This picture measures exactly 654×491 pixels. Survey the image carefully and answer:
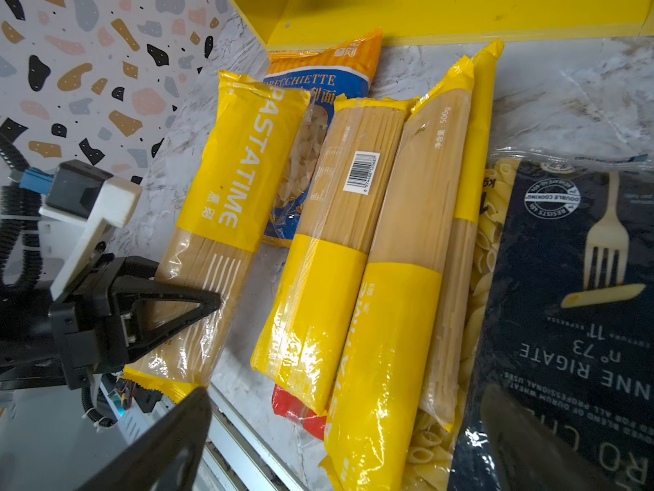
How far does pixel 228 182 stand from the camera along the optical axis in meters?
0.256

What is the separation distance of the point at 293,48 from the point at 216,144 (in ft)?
0.977

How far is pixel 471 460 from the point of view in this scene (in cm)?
15.5

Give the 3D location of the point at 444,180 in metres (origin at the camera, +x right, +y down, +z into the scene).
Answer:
(0.085, -0.043, 0.191)

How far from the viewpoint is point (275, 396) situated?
258mm

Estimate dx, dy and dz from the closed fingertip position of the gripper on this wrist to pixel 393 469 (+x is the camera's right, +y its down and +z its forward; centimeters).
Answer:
(3.4, 7.2, 6.4)

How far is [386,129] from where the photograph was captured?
0.246 m

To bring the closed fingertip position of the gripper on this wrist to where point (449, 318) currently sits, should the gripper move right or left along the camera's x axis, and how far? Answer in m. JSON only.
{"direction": "right", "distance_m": 0.076}

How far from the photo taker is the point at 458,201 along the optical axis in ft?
0.640

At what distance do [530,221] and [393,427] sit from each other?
0.152m

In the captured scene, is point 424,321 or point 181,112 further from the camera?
point 181,112

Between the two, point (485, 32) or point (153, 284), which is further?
point (485, 32)

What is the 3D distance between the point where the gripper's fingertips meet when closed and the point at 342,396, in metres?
0.112

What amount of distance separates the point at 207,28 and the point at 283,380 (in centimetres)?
75.1

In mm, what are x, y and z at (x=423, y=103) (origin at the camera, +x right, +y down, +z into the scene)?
(82, -111, 224)

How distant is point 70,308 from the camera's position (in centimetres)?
20.3

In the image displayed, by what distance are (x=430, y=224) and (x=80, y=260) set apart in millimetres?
256

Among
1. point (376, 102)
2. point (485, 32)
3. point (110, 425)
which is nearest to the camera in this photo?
point (376, 102)

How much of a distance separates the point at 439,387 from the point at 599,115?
0.813 feet

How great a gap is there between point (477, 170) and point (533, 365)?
0.415ft

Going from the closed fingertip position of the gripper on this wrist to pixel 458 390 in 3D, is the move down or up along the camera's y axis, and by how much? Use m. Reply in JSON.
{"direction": "down", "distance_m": 0.039}

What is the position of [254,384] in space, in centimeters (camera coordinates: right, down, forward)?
(-7.8, 14.2, 30.9)

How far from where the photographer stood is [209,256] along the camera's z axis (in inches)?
10.24

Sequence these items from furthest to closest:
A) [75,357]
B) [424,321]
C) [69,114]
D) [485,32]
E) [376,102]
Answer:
1. [69,114]
2. [485,32]
3. [376,102]
4. [75,357]
5. [424,321]

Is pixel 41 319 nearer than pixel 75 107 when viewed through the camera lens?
Yes

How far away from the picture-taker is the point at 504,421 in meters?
0.078

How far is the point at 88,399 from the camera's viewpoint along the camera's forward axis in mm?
432
